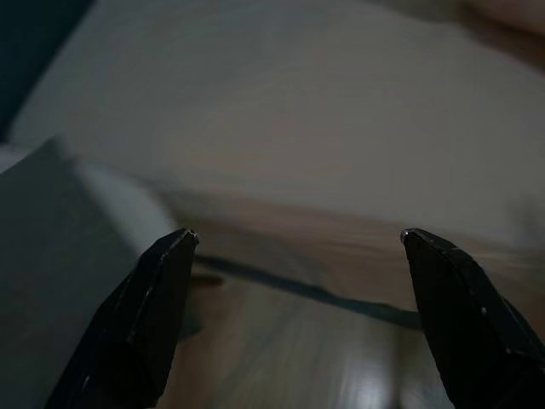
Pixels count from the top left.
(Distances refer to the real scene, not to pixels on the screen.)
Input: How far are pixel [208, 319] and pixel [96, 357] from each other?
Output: 0.798 m
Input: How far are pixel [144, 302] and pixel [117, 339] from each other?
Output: 0.009 m
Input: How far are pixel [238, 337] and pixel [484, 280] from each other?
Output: 0.779 m
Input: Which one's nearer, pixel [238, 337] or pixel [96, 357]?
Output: pixel [96, 357]
